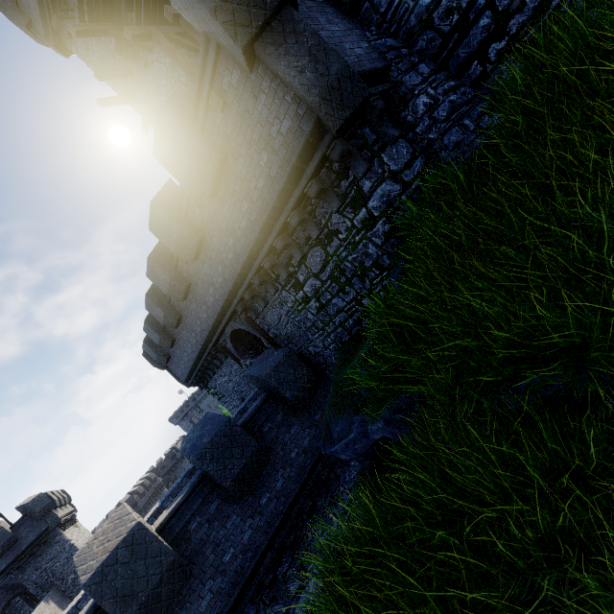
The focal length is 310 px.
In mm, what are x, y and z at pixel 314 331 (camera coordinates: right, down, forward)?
(242, 824, 10344)

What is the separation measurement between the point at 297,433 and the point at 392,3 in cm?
1145

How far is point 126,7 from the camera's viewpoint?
38.9 feet

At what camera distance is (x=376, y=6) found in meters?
6.79

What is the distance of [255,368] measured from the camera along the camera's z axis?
35.0 feet

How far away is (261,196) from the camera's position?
294 inches

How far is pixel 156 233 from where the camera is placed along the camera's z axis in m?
10.2

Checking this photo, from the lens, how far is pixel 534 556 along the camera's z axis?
2557 mm

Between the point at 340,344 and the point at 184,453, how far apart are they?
18.0 ft

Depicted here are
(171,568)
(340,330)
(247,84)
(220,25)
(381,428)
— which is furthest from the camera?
(340,330)

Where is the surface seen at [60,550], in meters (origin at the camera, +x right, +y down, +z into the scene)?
(-21.28, 21.03, 26.55)

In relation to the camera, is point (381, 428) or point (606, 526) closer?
point (606, 526)

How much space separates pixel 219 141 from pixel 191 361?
1331 centimetres

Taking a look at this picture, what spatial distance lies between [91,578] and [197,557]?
2226mm

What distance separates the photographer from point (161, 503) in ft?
35.8

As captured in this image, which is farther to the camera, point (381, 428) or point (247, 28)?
point (247, 28)

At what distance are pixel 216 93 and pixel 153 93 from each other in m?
10.7

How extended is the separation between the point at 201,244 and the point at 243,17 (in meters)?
6.08

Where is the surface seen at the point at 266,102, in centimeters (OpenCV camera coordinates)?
(-79, -399, 598)

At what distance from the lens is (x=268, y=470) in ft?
30.1

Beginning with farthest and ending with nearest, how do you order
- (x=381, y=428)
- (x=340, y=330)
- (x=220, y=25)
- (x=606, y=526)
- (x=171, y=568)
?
1. (x=340, y=330)
2. (x=171, y=568)
3. (x=220, y=25)
4. (x=381, y=428)
5. (x=606, y=526)

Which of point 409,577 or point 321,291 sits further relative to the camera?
point 321,291

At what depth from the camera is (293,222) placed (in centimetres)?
757
